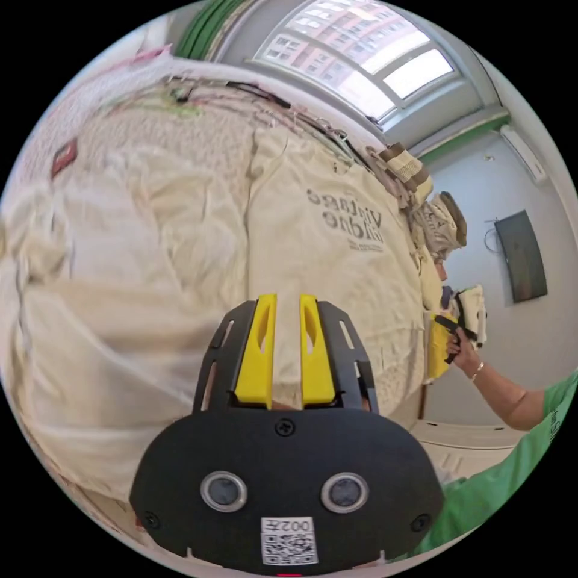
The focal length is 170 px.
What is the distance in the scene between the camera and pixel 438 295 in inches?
25.78

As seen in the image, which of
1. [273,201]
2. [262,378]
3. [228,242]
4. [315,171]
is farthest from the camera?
[315,171]

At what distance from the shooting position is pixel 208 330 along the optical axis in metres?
0.18

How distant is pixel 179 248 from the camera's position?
0.638ft

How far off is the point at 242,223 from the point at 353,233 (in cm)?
31.9

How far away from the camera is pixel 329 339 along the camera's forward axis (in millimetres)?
85

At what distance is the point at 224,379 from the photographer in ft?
0.21

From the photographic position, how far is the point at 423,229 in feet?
2.37

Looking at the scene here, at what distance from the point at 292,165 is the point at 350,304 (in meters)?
0.41

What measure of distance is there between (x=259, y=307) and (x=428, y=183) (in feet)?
3.67

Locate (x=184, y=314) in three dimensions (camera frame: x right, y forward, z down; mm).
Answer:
(-115, 161, 21)

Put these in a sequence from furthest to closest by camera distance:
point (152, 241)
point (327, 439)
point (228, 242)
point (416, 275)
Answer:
1. point (416, 275)
2. point (228, 242)
3. point (152, 241)
4. point (327, 439)

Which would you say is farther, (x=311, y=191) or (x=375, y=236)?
(x=375, y=236)

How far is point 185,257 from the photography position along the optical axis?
0.648ft

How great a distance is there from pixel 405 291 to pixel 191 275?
2.182 feet

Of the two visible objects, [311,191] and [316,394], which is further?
[311,191]

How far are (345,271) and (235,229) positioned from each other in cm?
26.4

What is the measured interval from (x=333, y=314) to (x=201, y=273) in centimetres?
18.4

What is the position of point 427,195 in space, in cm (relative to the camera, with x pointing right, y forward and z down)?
(74.4, 66.0, -54.6)

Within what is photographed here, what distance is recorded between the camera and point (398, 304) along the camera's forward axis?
50.5 cm

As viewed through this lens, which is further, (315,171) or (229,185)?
(315,171)

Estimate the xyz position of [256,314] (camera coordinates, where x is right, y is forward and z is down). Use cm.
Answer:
(-2.1, 10.1, 1.2)

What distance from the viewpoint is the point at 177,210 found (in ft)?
0.68
